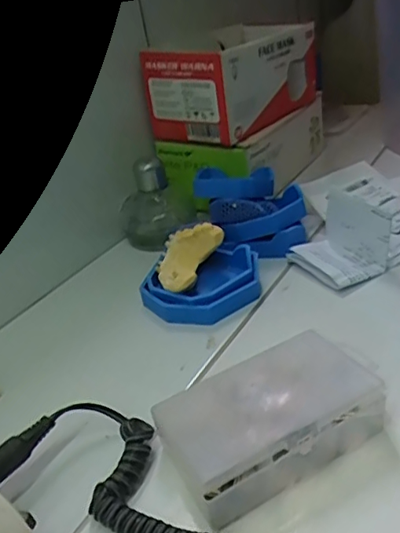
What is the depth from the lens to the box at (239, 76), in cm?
57.5
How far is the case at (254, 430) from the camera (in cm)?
30.3
